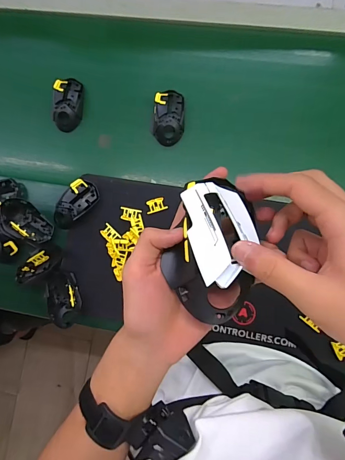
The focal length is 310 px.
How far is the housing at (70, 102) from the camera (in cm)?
70.9
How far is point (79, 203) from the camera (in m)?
0.670
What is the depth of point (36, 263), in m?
0.670
